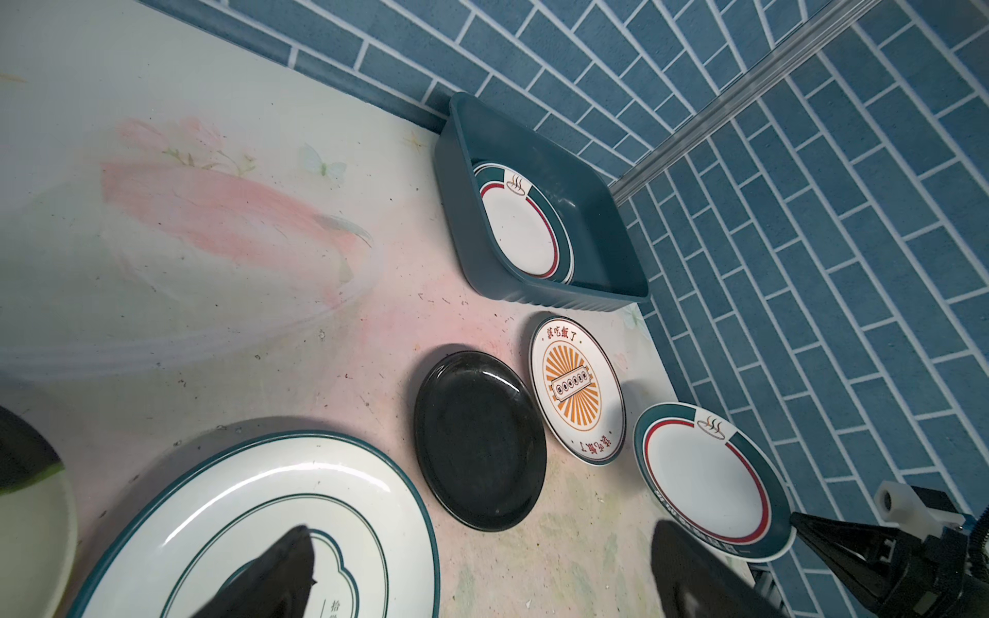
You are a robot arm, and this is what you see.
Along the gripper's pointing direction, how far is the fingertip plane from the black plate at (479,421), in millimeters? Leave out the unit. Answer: 199
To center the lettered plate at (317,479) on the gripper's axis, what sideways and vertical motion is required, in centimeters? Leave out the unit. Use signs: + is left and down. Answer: +10.6, +9.3
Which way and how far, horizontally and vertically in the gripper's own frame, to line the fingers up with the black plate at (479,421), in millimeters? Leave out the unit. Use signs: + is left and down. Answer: -1, +126
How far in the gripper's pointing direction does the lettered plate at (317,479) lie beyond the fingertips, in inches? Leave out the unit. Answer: 4.2
